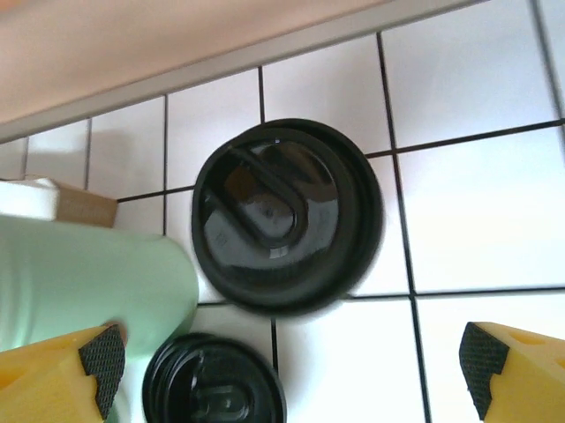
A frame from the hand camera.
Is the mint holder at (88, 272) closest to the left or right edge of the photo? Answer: left
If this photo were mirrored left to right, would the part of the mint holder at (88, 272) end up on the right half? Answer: yes
